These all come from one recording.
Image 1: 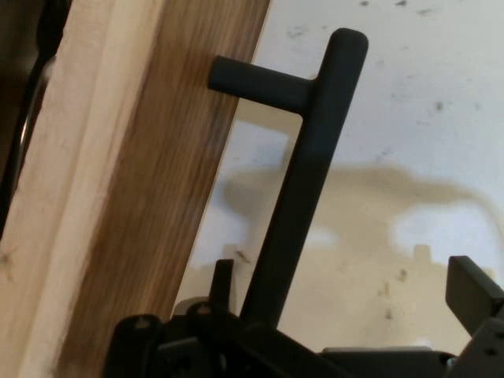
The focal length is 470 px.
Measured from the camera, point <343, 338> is 24.1 cm away.
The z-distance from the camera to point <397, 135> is 24.2 cm.
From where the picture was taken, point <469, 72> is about 23.7 cm away.
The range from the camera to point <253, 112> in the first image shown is 25.9 cm.
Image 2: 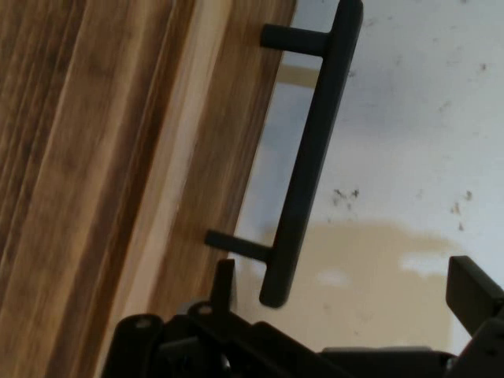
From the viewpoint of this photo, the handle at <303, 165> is 26.9 cm away.
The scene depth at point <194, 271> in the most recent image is 28.3 cm.
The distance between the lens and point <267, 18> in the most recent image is 29.5 cm.
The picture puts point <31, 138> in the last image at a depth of 24.4 cm.
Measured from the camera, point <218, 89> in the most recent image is 25.2 cm away.
